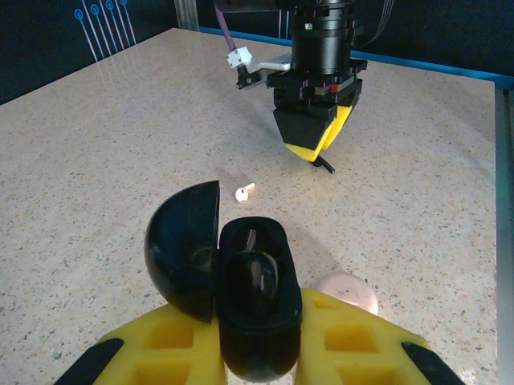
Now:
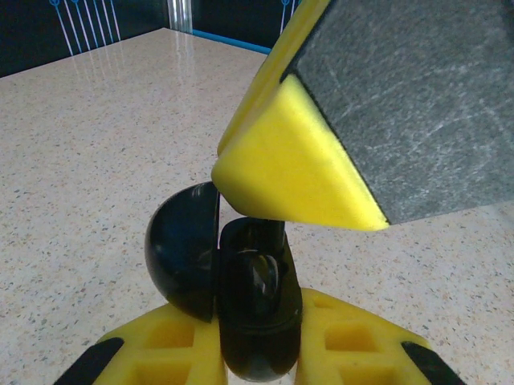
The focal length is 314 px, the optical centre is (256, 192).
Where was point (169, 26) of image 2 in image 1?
[178, 26]
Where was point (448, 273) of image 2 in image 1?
[421, 211]
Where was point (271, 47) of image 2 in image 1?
[270, 36]
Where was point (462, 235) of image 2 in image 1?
[437, 182]
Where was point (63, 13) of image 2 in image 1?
[87, 24]
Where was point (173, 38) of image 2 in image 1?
[182, 36]
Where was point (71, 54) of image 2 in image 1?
[96, 61]
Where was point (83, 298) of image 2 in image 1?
[132, 244]
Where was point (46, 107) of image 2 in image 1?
[83, 107]
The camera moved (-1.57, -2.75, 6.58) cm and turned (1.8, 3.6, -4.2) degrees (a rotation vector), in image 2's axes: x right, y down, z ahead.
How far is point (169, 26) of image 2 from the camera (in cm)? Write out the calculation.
Match in image 1: (178, 26)
Lens distortion: small
Corrected for the turn = (178, 26) rotated by (-1.8, -3.6, 4.2) degrees = (170, 30)
Shift in y = 30 − 26 = 4 px, too small to triangulate
Estimated depth ≈ 72.7 cm
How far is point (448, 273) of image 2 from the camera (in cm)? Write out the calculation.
Match in image 1: (421, 211)
Lens distortion: small
Corrected for the turn = (421, 211) rotated by (-1.8, -3.6, 4.2) degrees = (395, 231)
Shift in x = 395 − 448 = -53 px
Pixels from centre = 395 − 256 = 139 px
Depth = (focal length × move right − pixels from centre × move ahead) / shift = (314 × (-1.57) − 139 × 6.58) / (-53) = (-492.98 − 914.62) / (-53) = -1407.6 / (-53) = 26.6 cm
